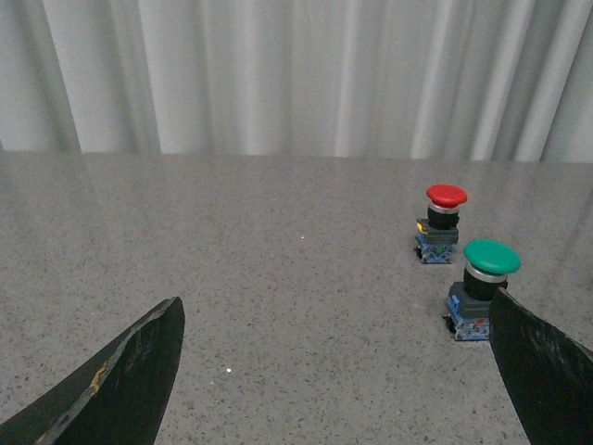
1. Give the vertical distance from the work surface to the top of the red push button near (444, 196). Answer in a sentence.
The top of the red push button near (444, 196) is 7.6 cm above the work surface.
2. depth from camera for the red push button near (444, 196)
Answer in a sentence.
The red push button near (444, 196) sits 35.4 cm from the camera.
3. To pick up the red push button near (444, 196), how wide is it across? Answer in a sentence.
The physical width of the red push button near (444, 196) comes out to 3.8 cm.
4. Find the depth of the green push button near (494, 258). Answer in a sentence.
The depth of the green push button near (494, 258) is 26.2 cm.
